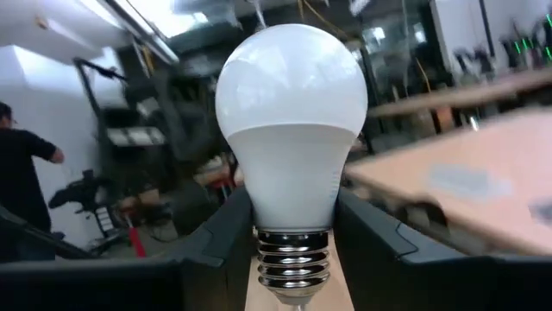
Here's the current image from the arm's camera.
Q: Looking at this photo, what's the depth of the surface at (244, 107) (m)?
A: 0.089 m
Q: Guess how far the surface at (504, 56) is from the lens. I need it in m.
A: 2.801 m
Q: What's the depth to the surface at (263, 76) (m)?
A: 0.086 m
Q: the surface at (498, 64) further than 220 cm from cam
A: yes
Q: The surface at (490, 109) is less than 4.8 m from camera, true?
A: yes
